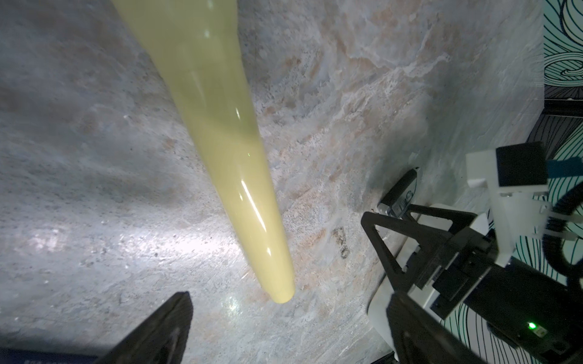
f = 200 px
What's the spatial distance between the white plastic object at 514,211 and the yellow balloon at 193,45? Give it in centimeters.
25.5 cm.
